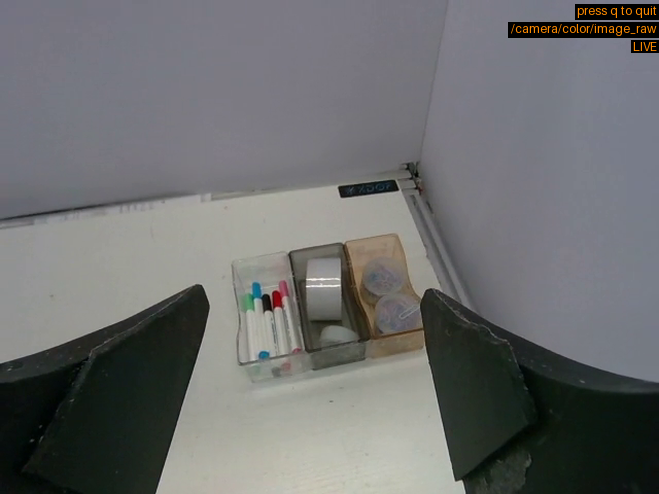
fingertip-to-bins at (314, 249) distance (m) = 0.43
